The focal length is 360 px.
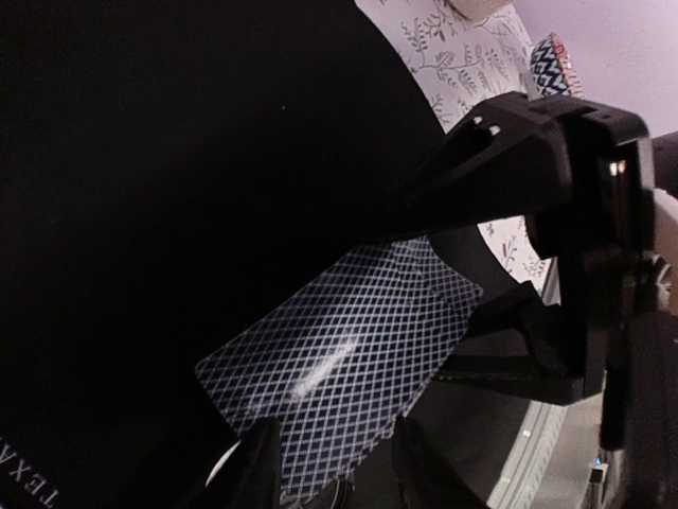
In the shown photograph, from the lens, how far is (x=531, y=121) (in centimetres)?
8.0

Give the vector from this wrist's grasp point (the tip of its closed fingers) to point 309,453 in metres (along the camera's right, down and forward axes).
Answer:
(-0.008, 0.012, 0.007)

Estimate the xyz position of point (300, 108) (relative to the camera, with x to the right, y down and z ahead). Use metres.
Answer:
(-0.014, -0.056, 0.136)

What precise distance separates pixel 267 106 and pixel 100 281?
0.09 m

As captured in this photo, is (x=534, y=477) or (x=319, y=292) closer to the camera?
(x=319, y=292)

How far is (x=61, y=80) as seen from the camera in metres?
0.08

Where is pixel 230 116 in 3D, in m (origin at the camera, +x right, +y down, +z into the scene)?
(-0.037, -0.047, 0.116)

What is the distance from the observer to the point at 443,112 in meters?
0.21

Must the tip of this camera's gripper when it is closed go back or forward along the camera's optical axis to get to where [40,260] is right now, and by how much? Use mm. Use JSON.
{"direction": "back", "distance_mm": 19}

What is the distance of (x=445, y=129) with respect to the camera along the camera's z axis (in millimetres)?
212

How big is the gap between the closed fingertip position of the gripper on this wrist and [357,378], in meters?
0.03

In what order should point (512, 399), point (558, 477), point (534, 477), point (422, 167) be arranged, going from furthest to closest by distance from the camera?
point (558, 477)
point (534, 477)
point (512, 399)
point (422, 167)

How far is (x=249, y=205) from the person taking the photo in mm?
118

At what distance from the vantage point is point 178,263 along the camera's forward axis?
0.10 metres

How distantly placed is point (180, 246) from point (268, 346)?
0.04 metres

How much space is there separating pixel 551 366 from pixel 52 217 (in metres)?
0.17

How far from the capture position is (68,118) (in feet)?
0.27

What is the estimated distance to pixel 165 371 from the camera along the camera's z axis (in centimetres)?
9.4

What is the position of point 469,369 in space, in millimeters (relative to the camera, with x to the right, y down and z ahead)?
(54, 48, 133)

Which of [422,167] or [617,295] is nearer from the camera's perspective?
[617,295]

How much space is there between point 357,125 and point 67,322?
0.14 m

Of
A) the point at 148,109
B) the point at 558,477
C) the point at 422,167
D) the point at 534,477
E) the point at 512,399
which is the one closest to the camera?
the point at 148,109

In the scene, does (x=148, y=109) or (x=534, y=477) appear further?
(x=534, y=477)

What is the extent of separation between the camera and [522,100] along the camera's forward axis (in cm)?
10.5

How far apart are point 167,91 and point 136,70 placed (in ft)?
0.04

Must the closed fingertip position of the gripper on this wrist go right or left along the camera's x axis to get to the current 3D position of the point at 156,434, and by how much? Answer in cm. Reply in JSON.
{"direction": "left", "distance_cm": 5.4}

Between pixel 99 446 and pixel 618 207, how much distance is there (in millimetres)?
164
